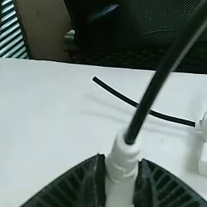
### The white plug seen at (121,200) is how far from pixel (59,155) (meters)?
Around 0.235 m.

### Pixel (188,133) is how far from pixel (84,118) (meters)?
Around 0.119 m.

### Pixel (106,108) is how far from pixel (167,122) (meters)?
Around 0.077 m.

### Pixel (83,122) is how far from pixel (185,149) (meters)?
Around 0.120 m.

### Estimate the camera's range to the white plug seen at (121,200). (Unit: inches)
It's 5.2 in away.

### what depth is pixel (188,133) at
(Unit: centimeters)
I'd estimate 36.4 cm.

